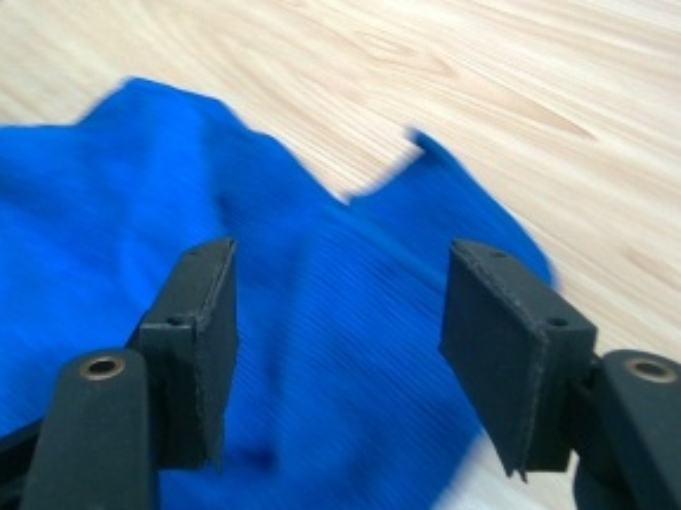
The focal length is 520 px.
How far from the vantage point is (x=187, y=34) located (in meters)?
0.276

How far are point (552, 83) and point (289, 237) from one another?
0.535ft

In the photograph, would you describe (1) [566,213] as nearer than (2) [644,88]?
Yes

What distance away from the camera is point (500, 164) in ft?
0.761

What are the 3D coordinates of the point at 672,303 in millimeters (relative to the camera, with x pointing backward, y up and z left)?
(-198, -18, -121)

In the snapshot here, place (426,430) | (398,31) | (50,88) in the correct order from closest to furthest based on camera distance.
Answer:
(426,430) → (50,88) → (398,31)

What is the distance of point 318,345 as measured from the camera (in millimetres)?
162

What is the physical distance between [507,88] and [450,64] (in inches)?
1.23

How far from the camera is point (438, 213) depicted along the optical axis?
0.201 m

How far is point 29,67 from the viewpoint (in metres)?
0.256

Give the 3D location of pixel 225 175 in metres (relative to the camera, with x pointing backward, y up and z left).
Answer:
(-0.208, 0.033, 0.047)

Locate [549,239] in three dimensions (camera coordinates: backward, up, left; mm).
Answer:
(-210, 6, -82)

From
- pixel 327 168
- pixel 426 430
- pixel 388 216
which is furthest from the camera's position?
pixel 327 168

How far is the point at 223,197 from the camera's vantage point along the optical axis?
0.663 ft

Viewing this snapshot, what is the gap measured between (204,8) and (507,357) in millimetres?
283

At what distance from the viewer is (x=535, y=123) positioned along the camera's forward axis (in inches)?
9.72

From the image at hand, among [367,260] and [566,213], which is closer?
[367,260]

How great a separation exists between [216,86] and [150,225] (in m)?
0.101

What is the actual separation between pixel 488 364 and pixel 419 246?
10.7cm

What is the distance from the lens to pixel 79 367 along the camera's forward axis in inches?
2.49

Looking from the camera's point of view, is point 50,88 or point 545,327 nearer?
point 545,327

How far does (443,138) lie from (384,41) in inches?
3.01

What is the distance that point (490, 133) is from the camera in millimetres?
242
